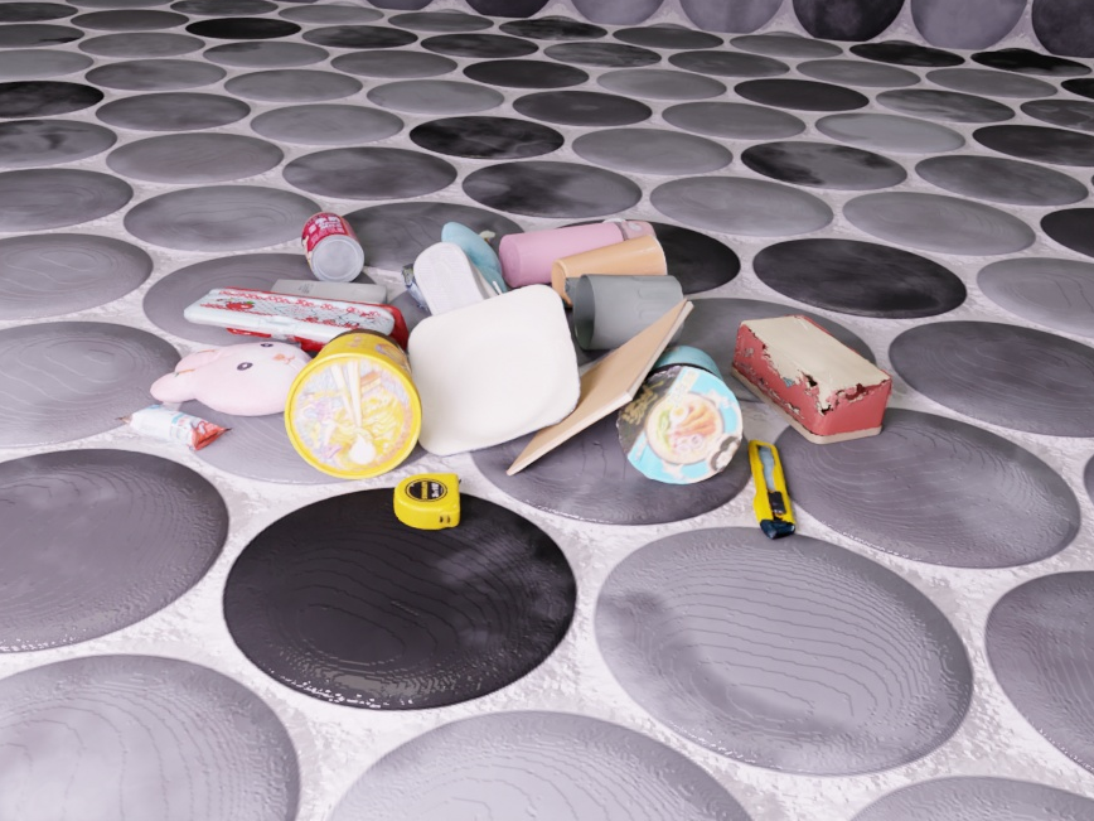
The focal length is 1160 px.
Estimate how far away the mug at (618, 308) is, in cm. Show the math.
Opposite edges: (566, 294), (683, 294)
Real span across the view ≈ 13.0 cm
Span in pixels = 683 − 566 = 117 px
Distance from the camera = focal length × real span ÷ span in pixels = 1160 × 13.0 ÷ 117 = 128.9 cm
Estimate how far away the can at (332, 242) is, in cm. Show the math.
Opposite edges: (331, 212), (331, 282)
Real span across the view ≈ 8.6 cm
Span in pixels = 282 − 212 = 70 px
Distance from the camera = focal length × real span ÷ span in pixels = 1160 × 8.6 ÷ 70 = 142.5 cm
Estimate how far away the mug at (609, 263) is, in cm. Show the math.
Opposite edges: (551, 285), (663, 251)
Real span across the view ≈ 14.0 cm
Span in pixels = √((663 − 551)² + (285 − 251)²) = 117 px
Distance from the camera = focal length × real span ÷ span in pixels = 1160 × 14.0 ÷ 117 = 138.8 cm
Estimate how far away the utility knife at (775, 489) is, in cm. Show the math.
Opposite edges: (756, 440), (778, 539)
Real span across the view ≈ 9.0 cm
Span in pixels = √((778 − 756)² + (539 − 440)²) = 101 px
Distance from the camera = focal length × real span ÷ span in pixels = 1160 × 9.0 ÷ 101 = 103.4 cm
